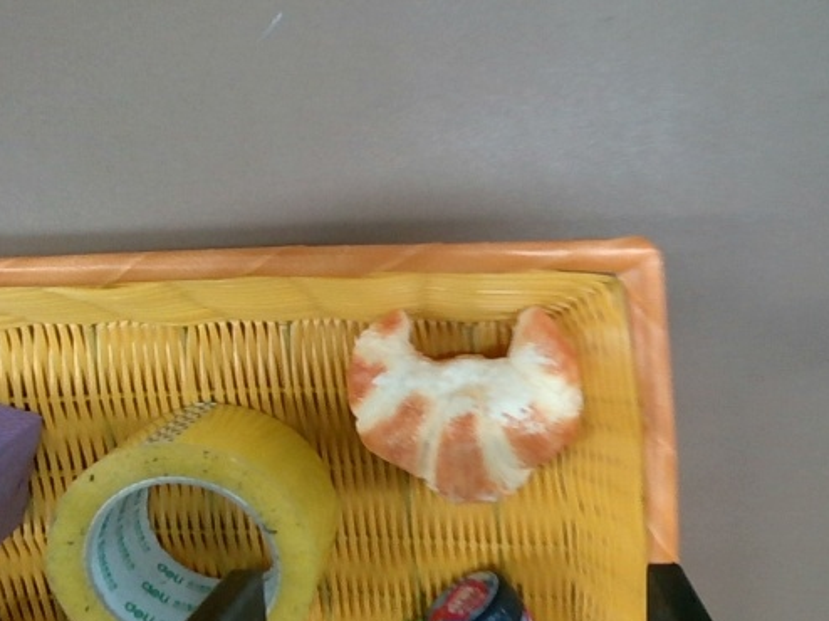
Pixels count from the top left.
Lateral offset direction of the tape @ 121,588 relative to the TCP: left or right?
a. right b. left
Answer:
b.
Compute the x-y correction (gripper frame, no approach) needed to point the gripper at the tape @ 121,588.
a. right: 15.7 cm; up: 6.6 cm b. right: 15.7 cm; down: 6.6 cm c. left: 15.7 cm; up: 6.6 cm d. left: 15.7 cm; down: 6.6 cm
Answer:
d.
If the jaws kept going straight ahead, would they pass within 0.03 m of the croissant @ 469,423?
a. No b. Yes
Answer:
b.
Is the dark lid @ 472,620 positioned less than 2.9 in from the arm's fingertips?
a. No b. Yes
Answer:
a.
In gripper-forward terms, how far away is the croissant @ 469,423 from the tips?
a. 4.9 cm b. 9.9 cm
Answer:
b.
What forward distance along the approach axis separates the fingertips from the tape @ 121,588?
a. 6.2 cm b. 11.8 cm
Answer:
b.
